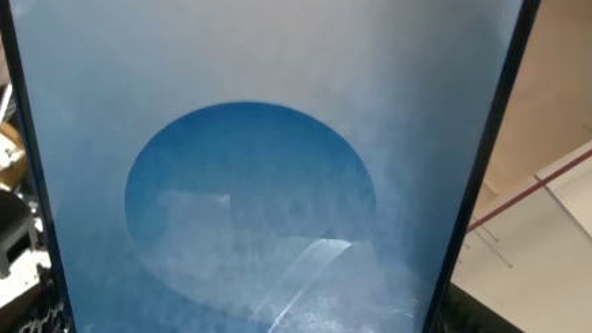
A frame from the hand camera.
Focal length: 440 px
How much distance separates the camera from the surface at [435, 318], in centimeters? 9.2 centimeters.
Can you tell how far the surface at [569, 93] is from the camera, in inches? 32.8 inches.
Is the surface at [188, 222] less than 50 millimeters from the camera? No.
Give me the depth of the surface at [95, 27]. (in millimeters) 64 millimeters.
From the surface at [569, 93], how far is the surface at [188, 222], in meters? 0.917 meters.
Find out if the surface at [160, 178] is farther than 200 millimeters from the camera No.
